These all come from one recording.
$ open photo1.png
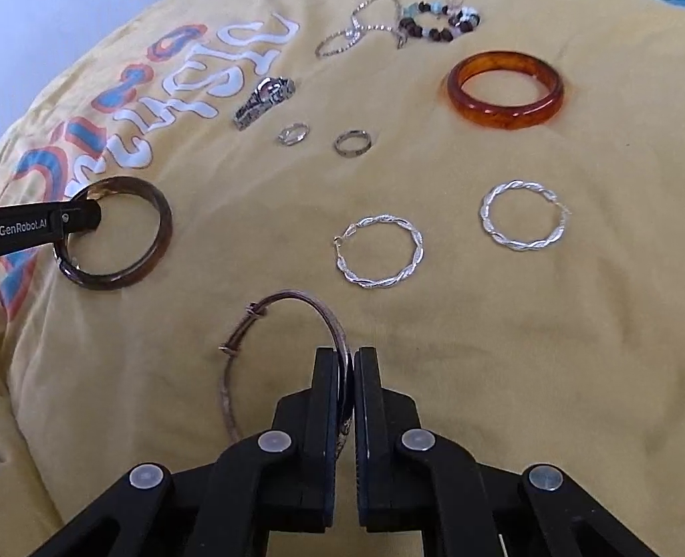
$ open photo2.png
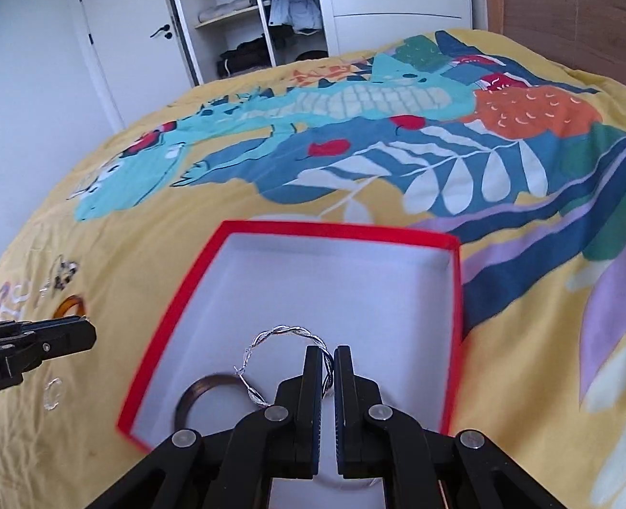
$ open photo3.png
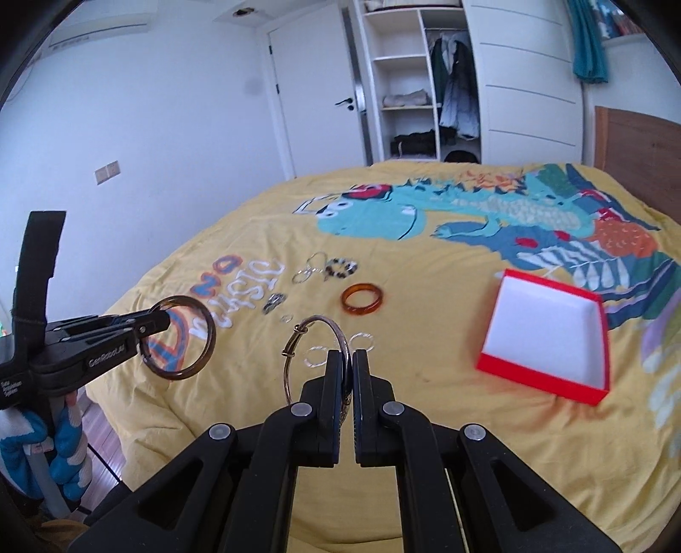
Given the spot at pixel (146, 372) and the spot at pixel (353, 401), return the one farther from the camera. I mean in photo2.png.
The spot at pixel (146, 372)
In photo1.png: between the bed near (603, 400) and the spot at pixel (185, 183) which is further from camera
The spot at pixel (185, 183)
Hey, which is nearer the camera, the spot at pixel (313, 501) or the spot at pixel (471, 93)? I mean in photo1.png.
The spot at pixel (313, 501)
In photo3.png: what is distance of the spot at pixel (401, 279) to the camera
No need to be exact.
492 mm
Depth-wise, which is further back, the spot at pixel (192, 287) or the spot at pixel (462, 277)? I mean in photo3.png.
The spot at pixel (192, 287)
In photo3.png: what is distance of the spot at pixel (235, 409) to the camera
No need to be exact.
310 mm
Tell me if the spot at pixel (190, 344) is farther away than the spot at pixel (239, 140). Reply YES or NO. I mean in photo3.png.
NO
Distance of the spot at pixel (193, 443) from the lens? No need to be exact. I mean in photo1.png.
152 mm
